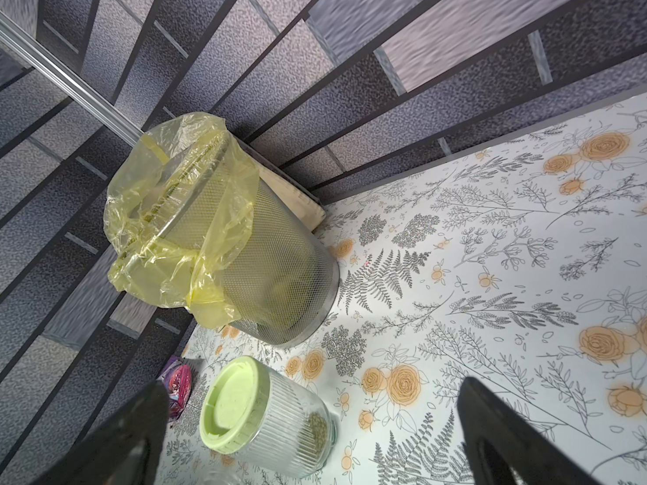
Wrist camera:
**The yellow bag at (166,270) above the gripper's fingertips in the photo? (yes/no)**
yes

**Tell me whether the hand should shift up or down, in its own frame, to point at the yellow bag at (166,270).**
down

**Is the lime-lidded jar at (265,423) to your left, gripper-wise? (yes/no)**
yes

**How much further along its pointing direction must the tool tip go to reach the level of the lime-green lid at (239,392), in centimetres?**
approx. 13.2 cm

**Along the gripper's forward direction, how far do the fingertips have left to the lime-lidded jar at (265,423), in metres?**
approx. 0.107 m

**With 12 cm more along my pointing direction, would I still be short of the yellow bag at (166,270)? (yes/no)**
yes

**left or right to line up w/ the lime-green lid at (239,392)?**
left

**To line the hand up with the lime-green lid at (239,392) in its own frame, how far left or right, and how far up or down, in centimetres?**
7.1 cm left, then 18.2 cm down

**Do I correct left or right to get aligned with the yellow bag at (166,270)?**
left

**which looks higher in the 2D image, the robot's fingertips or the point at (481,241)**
the point at (481,241)

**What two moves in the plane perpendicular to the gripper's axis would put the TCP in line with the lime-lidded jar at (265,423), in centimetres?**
4.2 cm left, then 18.7 cm down

